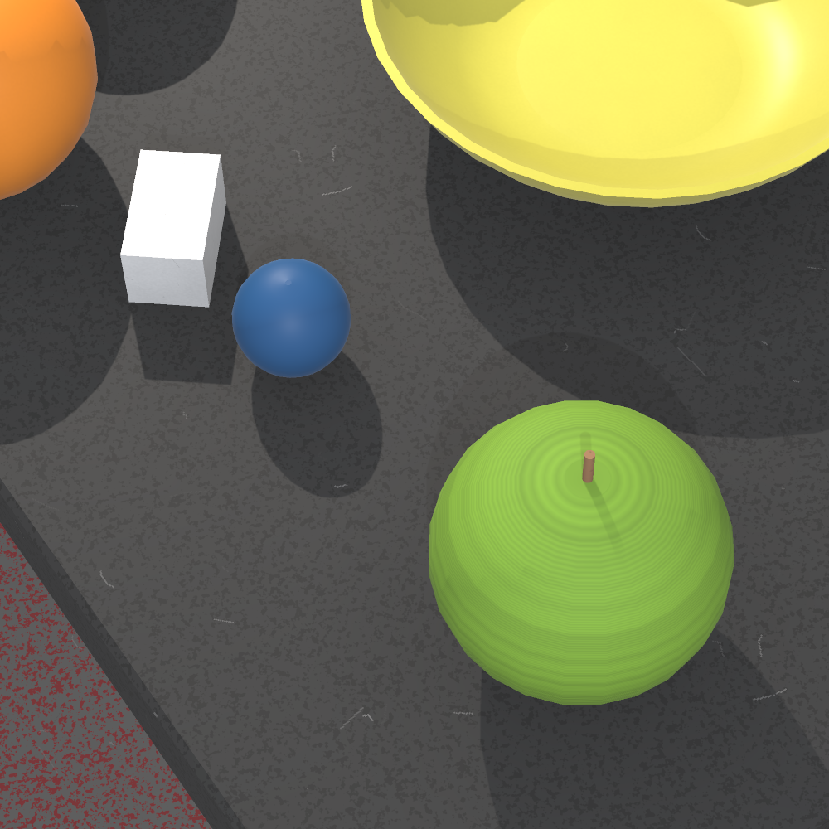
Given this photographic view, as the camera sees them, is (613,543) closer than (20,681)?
Yes

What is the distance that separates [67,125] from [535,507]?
0.189m

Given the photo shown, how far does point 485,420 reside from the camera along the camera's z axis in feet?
2.108

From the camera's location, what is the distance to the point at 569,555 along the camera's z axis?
0.546 meters

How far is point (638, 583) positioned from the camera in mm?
547

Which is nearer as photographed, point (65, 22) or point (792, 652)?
point (792, 652)

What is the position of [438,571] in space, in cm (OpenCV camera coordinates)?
(0.6, 3.7, 57.0)

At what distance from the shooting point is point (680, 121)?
69.3cm

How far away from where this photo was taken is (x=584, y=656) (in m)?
0.552

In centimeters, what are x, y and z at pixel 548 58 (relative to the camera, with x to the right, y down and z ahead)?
(3.9, -10.4, 70.7)

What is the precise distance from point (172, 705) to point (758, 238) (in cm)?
21.2

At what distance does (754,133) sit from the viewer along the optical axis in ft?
2.260

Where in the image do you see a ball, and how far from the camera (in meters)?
(291, 317), 0.626 meters

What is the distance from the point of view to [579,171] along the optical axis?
681mm

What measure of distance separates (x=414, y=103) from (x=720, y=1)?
120 mm

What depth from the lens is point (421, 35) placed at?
693 mm

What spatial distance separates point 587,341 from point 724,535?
0.348 feet

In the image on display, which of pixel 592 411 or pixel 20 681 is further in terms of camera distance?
pixel 20 681
